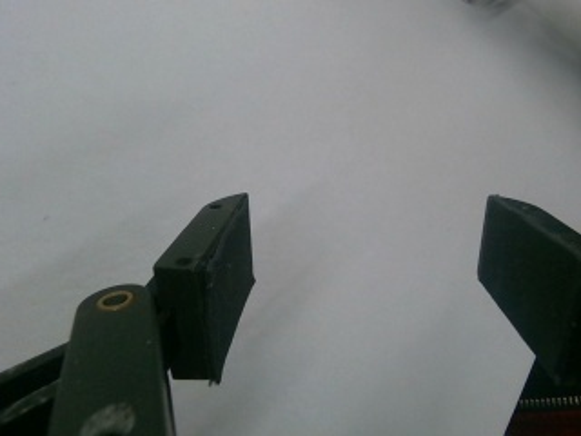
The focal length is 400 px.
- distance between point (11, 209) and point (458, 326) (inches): 7.3
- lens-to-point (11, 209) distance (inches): 5.9
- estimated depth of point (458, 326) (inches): 6.9
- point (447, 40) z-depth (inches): 11.4
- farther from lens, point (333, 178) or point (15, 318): point (333, 178)
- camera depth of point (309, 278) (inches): 6.6
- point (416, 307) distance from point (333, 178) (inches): 2.9
